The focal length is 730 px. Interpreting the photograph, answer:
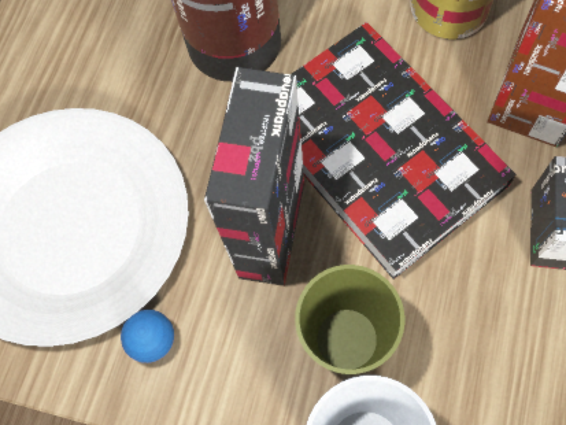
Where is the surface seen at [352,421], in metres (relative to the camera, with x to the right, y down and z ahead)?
(0.053, 0.157, 0.552)

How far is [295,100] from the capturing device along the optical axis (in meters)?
0.471

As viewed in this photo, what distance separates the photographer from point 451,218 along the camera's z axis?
578mm

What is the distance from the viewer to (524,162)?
0.619 metres

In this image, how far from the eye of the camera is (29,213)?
0.625m

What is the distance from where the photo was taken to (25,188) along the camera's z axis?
2.076 ft

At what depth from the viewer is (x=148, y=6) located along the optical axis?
2.283ft

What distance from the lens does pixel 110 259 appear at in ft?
1.990

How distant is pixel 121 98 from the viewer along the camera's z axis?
663 millimetres

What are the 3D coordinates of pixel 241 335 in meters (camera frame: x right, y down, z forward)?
(-0.032, 0.097, 0.583)

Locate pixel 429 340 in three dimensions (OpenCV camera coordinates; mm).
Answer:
(116, 101, 572)

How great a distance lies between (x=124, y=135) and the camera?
63.1cm
